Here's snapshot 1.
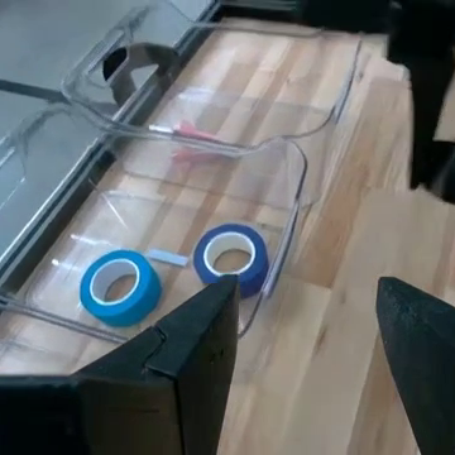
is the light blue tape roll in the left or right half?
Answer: left
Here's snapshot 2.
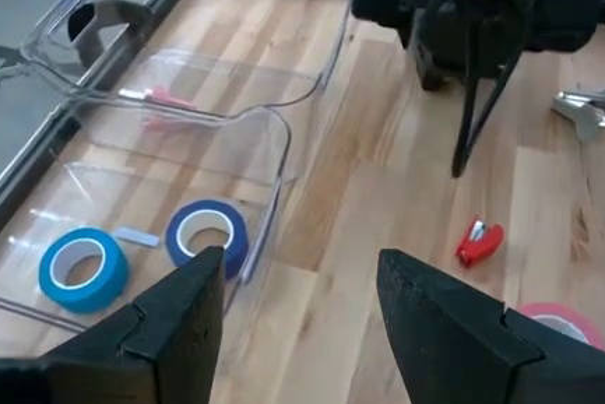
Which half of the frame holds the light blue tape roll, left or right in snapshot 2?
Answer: left
